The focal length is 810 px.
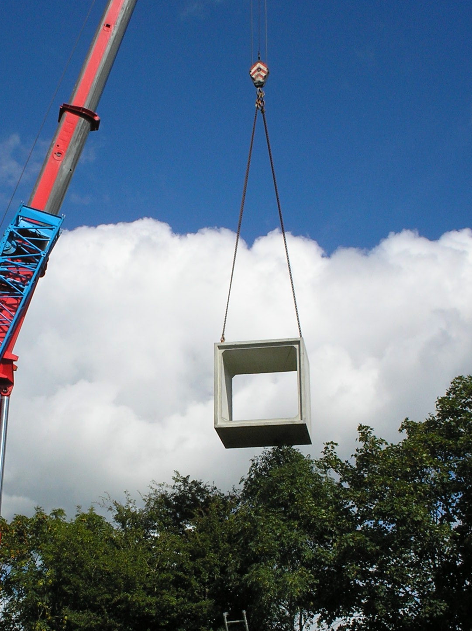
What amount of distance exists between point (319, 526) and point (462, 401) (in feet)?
17.0

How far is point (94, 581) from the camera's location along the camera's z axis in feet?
80.6

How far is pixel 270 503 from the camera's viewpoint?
24306 millimetres

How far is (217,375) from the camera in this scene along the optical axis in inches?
508

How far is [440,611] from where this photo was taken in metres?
19.8

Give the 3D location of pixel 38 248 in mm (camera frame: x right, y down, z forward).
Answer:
(-3997, -1349, 16313)

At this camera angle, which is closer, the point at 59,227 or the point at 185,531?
the point at 59,227

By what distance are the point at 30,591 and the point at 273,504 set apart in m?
8.83

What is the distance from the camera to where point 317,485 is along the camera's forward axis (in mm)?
23542

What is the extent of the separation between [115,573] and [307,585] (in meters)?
6.28

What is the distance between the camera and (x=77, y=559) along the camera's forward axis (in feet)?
81.7

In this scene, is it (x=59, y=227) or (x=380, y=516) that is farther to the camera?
(x=380, y=516)

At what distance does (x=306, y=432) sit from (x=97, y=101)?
30.0ft

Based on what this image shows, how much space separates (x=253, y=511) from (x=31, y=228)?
39.4 feet

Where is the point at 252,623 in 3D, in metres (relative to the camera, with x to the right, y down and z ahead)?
(0.49, 9.06, 23.23)

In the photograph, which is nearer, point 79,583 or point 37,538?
point 79,583

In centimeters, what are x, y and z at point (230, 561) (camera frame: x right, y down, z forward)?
(-17, 761, 2454)

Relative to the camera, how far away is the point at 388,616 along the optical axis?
69.3ft

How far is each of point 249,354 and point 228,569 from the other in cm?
1328

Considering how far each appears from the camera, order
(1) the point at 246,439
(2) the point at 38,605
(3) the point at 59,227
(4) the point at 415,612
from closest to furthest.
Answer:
(1) the point at 246,439 → (3) the point at 59,227 → (4) the point at 415,612 → (2) the point at 38,605

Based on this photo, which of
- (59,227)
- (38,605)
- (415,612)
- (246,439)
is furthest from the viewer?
(38,605)

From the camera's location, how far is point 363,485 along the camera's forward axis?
22.6 m

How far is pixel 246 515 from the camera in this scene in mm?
24638
